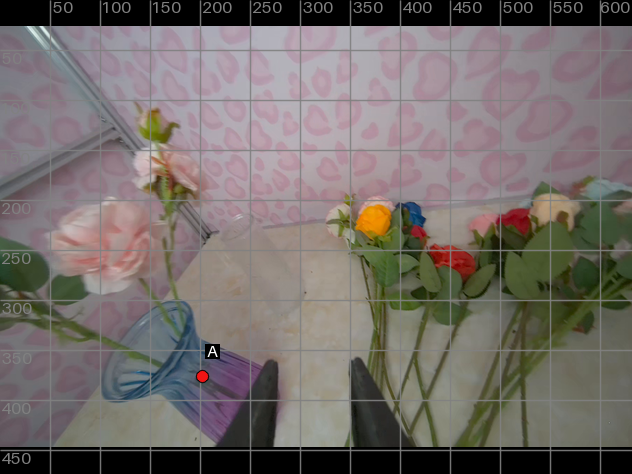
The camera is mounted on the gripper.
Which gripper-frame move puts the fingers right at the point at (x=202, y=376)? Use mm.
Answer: 120 mm left; 162 mm down; 110 mm forward
